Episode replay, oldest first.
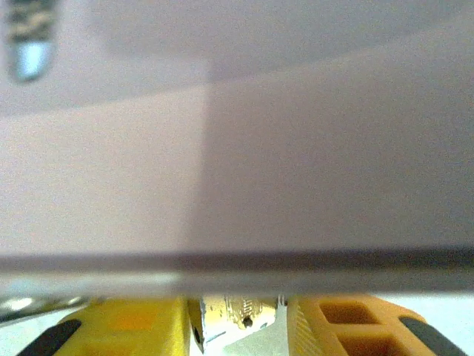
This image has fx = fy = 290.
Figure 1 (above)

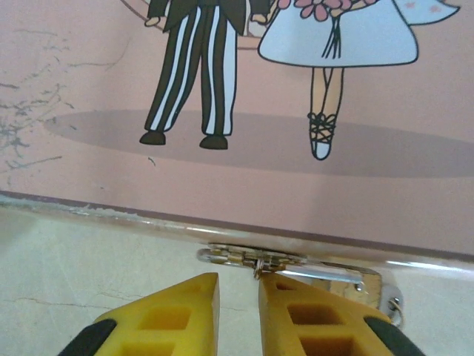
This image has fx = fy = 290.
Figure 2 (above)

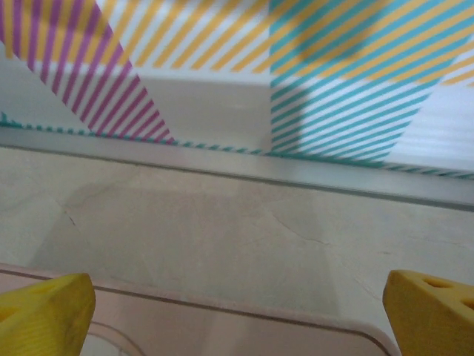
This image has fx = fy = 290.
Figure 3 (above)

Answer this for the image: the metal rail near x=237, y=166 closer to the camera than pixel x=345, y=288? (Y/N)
N
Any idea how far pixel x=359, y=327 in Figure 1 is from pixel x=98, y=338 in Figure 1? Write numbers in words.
five centimetres
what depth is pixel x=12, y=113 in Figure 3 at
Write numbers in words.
twenty-seven centimetres
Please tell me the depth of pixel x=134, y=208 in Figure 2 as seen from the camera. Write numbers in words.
six centimetres
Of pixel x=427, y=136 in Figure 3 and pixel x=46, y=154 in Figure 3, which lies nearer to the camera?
pixel x=427, y=136 in Figure 3
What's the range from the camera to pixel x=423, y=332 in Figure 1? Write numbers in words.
six centimetres
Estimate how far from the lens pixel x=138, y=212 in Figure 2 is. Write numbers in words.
six centimetres
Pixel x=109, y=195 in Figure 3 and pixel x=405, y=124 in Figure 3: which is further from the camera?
pixel x=109, y=195 in Figure 3
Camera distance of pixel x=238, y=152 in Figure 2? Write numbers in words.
six centimetres
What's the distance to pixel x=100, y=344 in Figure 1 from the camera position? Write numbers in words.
six centimetres
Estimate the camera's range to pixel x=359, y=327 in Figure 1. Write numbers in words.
six centimetres
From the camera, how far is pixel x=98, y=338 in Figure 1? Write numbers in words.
six centimetres
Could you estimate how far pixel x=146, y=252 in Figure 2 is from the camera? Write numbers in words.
fifteen centimetres
